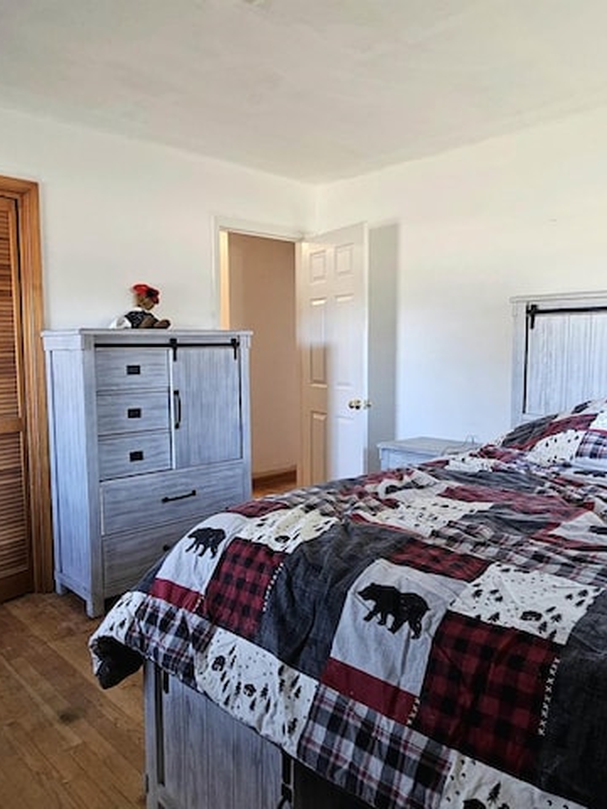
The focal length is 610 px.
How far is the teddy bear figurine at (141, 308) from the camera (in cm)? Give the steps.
Edge pixels: (111, 324), (171, 324)
Real size ≈ 31.6 cm
Size in pixels = 171 - 111 = 60 px
Depth = focal length · real size / size in pixels = 610 · 31.6 / 60 = 321.3 cm
